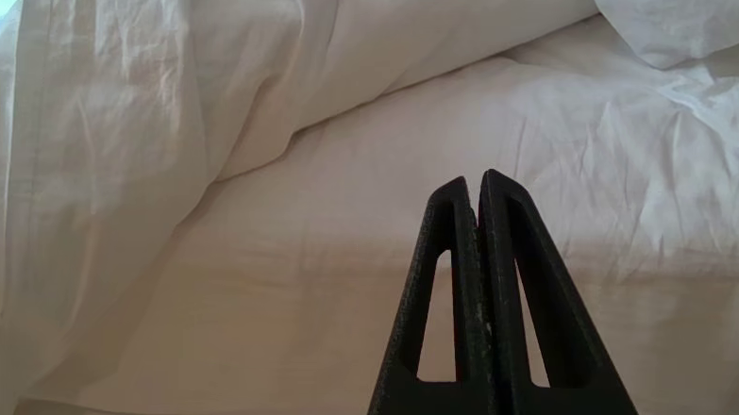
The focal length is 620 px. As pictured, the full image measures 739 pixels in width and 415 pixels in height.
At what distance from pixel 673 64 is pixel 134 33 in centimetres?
39.7

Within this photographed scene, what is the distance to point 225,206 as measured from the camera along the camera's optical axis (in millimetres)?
430

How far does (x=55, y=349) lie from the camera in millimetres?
399

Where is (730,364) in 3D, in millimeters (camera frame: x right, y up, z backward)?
(260, -113, -424)

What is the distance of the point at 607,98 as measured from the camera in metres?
0.454

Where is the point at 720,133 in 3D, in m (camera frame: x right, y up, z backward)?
(0.251, 0.053, -0.426)

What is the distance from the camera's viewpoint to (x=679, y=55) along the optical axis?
479 millimetres

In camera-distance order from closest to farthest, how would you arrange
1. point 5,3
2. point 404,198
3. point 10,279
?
1. point 10,279
2. point 404,198
3. point 5,3

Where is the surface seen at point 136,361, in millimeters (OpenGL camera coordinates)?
(-186, -124, -510)

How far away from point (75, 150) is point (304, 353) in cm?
21.7

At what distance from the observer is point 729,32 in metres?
0.456

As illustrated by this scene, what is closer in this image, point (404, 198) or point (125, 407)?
point (404, 198)

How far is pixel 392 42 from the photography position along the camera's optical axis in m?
0.434

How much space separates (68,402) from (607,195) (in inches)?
18.44

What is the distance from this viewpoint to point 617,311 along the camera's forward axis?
0.409 meters

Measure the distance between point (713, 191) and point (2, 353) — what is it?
44.4cm

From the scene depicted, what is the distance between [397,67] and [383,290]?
16.0 centimetres

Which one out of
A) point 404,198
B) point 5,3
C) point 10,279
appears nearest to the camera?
point 10,279

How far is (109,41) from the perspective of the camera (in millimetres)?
347

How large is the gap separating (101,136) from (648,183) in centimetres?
33.8

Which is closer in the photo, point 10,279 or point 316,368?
point 10,279

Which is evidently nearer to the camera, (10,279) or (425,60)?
(10,279)

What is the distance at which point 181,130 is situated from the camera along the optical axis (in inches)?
14.10
